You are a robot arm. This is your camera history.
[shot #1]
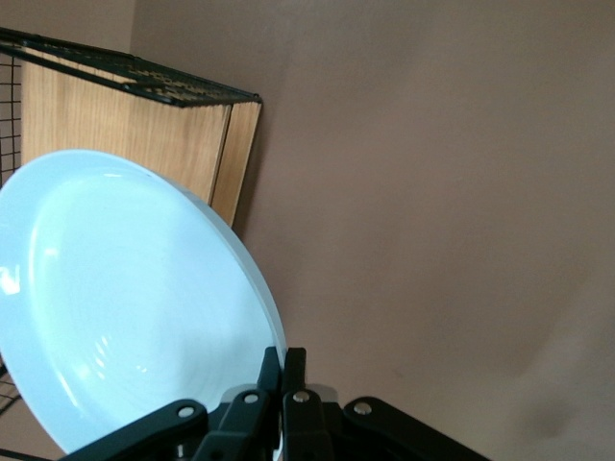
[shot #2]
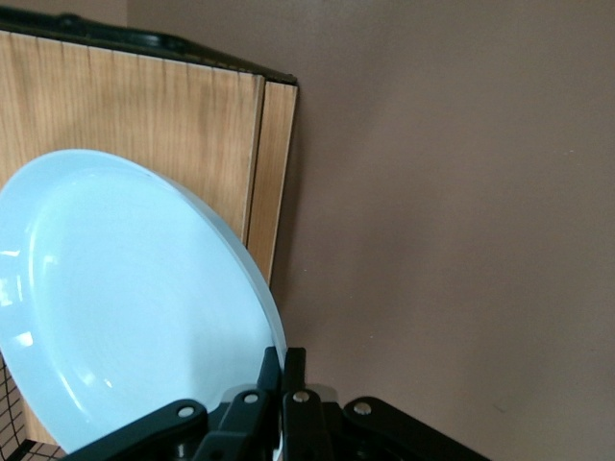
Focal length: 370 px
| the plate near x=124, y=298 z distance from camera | 7.3 in. |
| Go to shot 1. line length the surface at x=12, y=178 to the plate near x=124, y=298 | 2.6 in. |
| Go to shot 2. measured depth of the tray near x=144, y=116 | 7.2 in. |
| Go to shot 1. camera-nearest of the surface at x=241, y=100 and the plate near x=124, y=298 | The plate near x=124, y=298. |
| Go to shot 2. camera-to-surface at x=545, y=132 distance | 12.7 in. |
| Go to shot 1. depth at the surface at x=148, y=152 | 10.9 in. |
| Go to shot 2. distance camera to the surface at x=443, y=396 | 17.1 in. |
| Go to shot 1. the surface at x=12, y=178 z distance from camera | 5.9 in. |
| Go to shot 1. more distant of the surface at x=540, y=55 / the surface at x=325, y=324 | The surface at x=325, y=324. |
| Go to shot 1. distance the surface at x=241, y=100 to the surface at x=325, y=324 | 13.2 in. |
